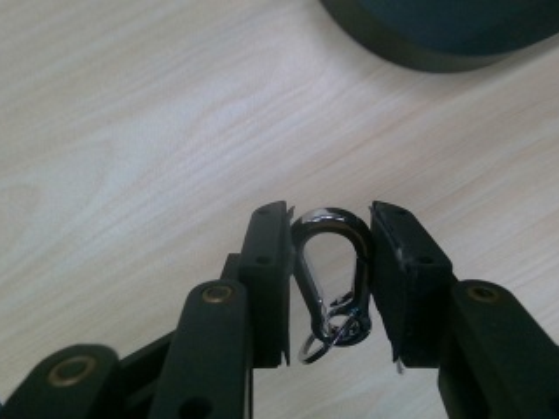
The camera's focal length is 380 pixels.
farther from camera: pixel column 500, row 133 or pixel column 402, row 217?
It's pixel column 500, row 133.
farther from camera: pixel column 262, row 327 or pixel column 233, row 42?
It's pixel column 233, row 42.
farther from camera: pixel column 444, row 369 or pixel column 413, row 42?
It's pixel column 413, row 42.
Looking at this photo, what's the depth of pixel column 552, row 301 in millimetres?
205mm.
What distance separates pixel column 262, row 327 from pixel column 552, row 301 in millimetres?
Approximately 204mm.
